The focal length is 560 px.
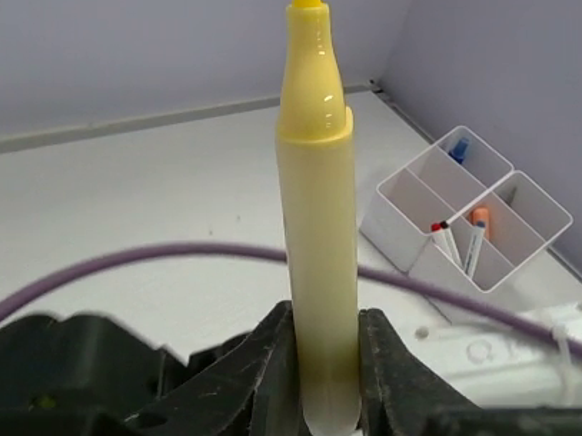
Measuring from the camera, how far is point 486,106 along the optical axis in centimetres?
91.5

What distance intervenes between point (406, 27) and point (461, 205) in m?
0.433

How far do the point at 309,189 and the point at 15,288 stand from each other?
0.507 m

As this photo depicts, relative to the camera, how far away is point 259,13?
789 millimetres

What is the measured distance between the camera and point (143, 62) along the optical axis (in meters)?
0.732

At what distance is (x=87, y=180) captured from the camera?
2.170 feet

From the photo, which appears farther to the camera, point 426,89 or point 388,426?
point 426,89

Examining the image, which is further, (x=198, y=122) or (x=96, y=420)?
(x=198, y=122)

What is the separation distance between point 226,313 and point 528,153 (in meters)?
0.574

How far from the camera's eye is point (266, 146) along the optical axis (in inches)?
31.73

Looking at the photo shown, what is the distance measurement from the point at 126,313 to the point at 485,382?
1.278ft

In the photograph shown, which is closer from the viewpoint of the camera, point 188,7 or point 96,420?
point 96,420

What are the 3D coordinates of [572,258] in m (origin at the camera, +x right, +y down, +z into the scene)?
(0.454, 0.063, 0.856)

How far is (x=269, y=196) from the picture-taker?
730 millimetres

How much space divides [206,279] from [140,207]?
0.120 meters

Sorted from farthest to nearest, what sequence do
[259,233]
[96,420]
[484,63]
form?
[484,63] → [259,233] → [96,420]

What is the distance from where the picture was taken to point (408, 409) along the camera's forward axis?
0.077m

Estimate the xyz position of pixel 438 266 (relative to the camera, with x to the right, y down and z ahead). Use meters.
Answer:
(0.173, 0.057, 0.642)

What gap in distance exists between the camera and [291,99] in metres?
0.101

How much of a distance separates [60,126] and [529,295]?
64.3cm

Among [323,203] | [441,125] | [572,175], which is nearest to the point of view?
[323,203]

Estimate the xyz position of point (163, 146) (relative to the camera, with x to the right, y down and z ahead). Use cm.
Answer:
(-16.0, -9.0, 74.1)

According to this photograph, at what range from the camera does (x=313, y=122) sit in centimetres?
10.0
